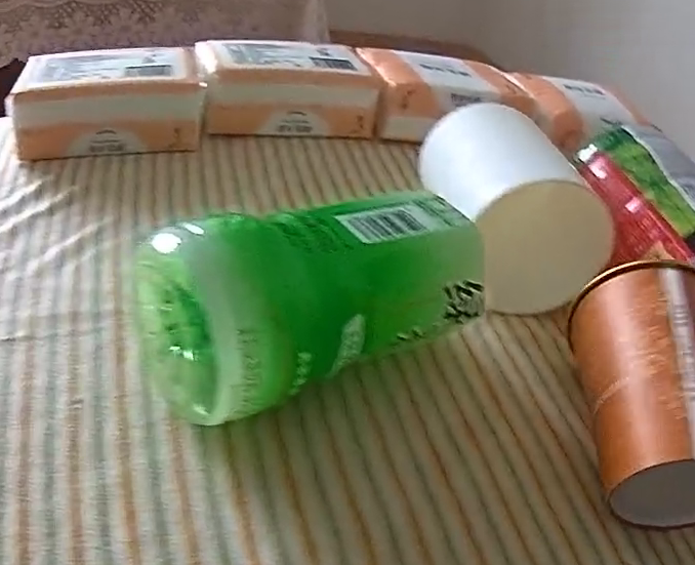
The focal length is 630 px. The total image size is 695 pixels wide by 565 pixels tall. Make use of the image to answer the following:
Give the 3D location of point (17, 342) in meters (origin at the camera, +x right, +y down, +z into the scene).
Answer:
(-0.130, 0.018, 0.225)

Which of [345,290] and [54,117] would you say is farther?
[54,117]

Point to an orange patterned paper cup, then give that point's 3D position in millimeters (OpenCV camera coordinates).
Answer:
[663, 390], at (106, 32, 191)

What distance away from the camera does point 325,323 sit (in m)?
0.193

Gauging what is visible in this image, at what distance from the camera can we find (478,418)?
0.767 feet

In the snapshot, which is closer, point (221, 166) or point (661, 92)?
point (221, 166)

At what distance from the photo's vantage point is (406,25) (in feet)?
5.805

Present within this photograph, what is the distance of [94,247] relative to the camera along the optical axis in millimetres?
279

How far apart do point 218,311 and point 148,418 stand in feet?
0.205

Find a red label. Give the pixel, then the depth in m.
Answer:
(634, 210), 0.281 m

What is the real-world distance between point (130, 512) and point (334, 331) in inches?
3.35

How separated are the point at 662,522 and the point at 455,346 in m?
0.112

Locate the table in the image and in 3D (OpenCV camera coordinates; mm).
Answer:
(151, 556), at (-59, 78, 167)

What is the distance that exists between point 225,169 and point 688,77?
1.101 metres

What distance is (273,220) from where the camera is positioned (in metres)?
0.203

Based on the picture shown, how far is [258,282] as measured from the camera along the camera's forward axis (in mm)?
180

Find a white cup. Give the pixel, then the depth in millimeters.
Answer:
[520, 215], 256 millimeters

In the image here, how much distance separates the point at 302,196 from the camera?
1.117ft

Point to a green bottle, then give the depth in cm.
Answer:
[304, 308], 18.8 cm

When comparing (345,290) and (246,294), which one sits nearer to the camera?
(246,294)

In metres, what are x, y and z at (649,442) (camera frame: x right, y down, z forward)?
(0.099, 0.048, 0.185)

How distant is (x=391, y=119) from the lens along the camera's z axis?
1.315 feet
